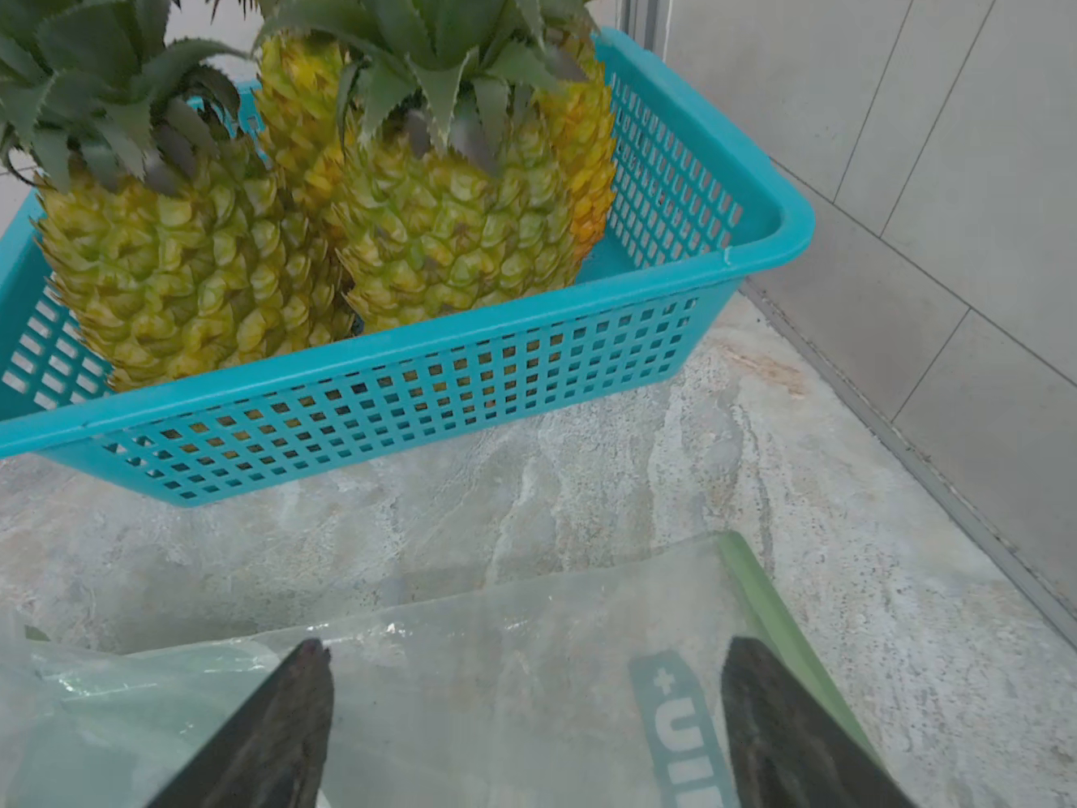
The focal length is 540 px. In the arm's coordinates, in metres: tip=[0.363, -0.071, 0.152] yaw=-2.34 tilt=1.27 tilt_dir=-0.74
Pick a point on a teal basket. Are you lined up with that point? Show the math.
Teal basket: pixel (361, 408)
Spot straight below the gripper: below the picture
Offset right in the picture ≈ -0.082 m
Offset up in the picture ≈ 0.122 m
Picture right, in the arm's axes = (cos(yaw), sin(yaw)) = (cos(-2.34), sin(-2.34)) = (-0.696, -0.718)
Picture up, in the arm's axes = (-sin(yaw), cos(yaw)) = (0.718, -0.696)
Move = offset right × picture right + offset up × picture up = -0.082 × (-0.696, -0.718) + 0.122 × (0.718, -0.696) = (0.145, -0.026) m
Goal = tip + move = (0.363, -0.071) + (0.145, -0.026) = (0.508, -0.097) m
Distance to move = √(0.145² + (-0.026)²) = 0.147 m
Lined up (within 0.02 m)? 0.147 ≥ 0.02, so no
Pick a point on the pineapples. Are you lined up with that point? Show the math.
Pineapples: pixel (174, 274)
Spot straight below the gripper: below the picture
Offset right in the picture ≈ -0.136 m
Offset up in the picture ≈ 0.132 m
Picture right, in the arm's axes = (cos(yaw), sin(yaw)) = (cos(-2.34), sin(-2.34)) = (-0.696, -0.718)
Picture up, in the arm's axes = (-sin(yaw), cos(yaw)) = (0.718, -0.696)
Move = offset right × picture right + offset up × picture up = -0.136 × (-0.696, -0.718) + 0.132 × (0.718, -0.696) = (0.189, 0.006) m
Goal = tip + move = (0.363, -0.071) + (0.189, 0.006) = (0.552, -0.065) m
Distance to move = √(0.189² + 0.006²) = 0.189 m
Lined up (within 0.02 m)? 0.189 ≥ 0.02, so no
